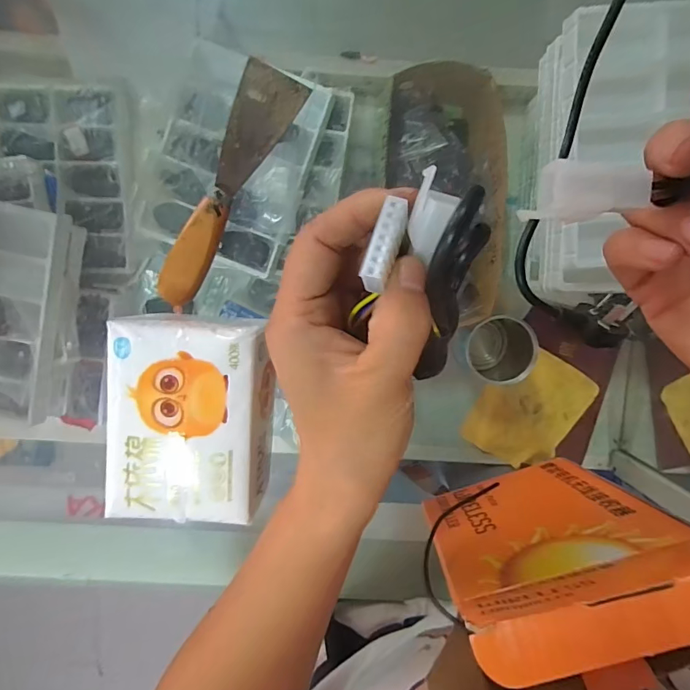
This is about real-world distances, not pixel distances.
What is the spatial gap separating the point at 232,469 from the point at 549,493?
0.627 feet

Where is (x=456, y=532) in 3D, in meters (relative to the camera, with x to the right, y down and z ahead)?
(0.065, 0.109, 0.253)

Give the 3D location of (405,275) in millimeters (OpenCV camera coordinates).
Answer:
(21, -24, 149)

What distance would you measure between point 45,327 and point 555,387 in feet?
2.113

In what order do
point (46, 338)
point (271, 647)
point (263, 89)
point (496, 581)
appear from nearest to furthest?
point (496, 581) → point (271, 647) → point (263, 89) → point (46, 338)

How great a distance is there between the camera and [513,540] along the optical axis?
0.727 ft

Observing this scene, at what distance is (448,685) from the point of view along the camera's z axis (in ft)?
0.560

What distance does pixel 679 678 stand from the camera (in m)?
0.203

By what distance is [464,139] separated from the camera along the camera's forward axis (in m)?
0.559

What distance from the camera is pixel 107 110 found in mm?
561

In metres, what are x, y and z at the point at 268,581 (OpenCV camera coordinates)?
(-0.034, 0.107, 0.201)

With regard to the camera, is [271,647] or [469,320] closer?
[271,647]

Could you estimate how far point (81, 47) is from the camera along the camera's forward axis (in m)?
0.529

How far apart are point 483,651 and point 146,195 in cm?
56.7

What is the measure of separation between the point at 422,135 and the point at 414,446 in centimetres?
41.3

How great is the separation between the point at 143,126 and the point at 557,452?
729 mm

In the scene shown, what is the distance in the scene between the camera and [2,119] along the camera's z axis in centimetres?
57.3

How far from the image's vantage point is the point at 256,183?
51.9 centimetres

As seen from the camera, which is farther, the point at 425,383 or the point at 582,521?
the point at 425,383

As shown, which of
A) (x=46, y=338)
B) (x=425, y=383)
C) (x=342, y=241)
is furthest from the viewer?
(x=425, y=383)

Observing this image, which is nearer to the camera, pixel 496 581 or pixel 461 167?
pixel 496 581

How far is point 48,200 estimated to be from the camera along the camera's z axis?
20.83 inches
